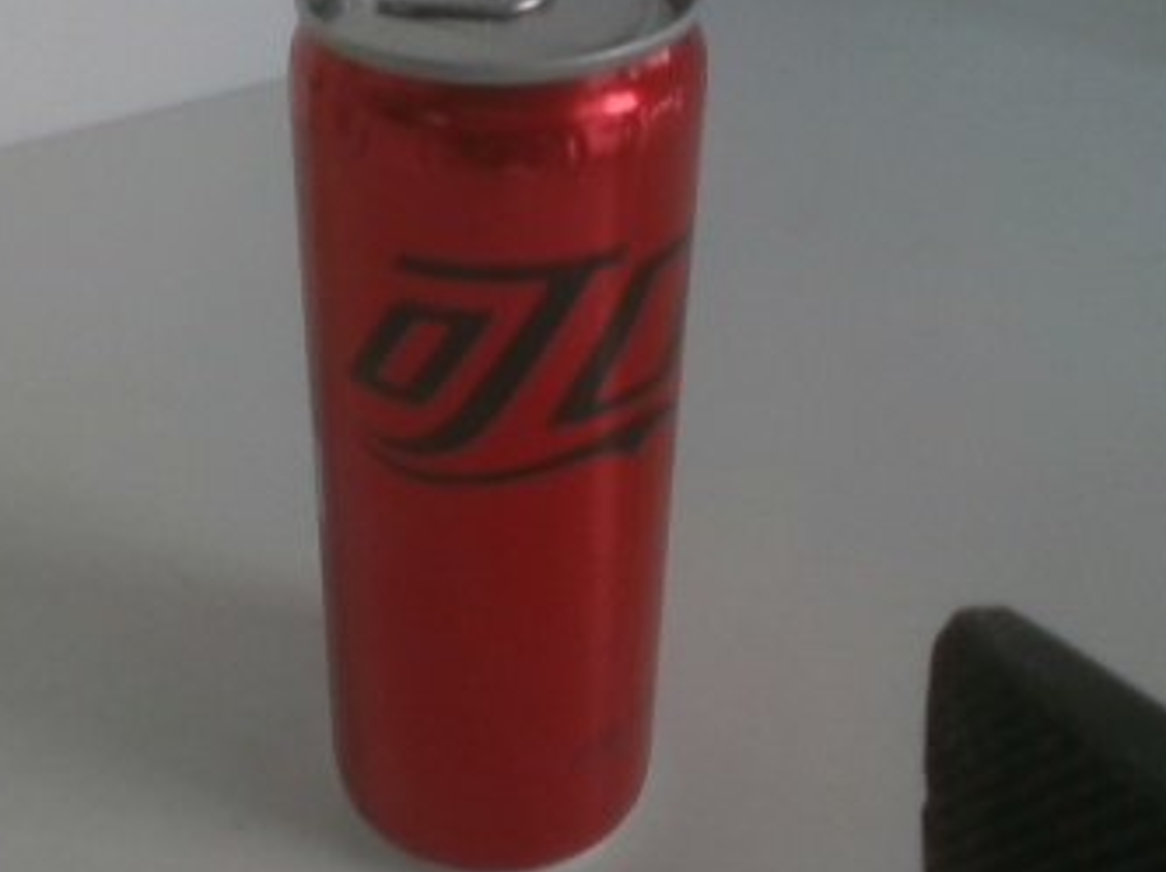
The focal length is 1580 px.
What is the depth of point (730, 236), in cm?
45.1
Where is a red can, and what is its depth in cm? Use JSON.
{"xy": [495, 57], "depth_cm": 18.2}
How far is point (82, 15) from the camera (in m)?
0.502
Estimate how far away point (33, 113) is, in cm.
51.1
